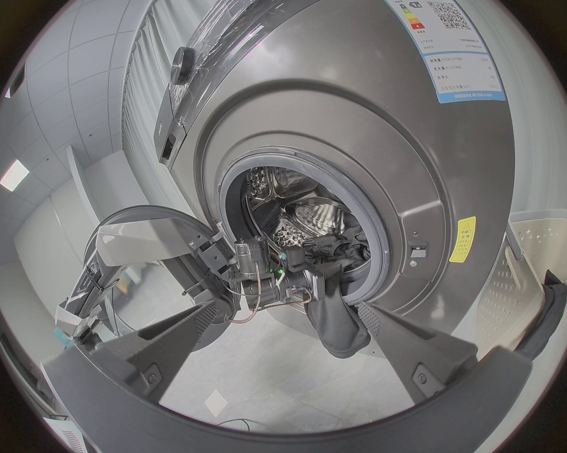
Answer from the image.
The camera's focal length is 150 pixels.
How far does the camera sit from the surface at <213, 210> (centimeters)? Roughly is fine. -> Roughly 34 cm
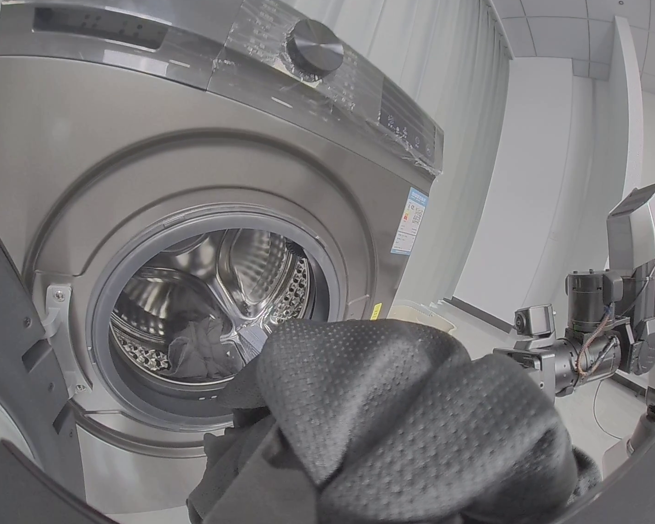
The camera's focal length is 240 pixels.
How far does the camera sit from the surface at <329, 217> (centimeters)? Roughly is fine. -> Roughly 29 cm
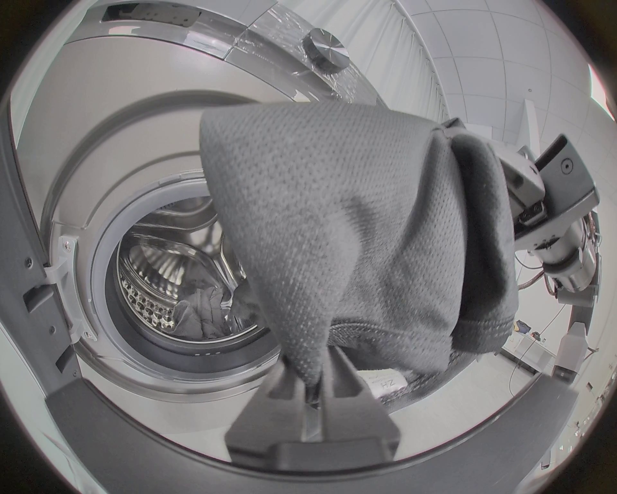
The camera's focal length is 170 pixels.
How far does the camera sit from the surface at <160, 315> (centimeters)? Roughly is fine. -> Roughly 35 cm
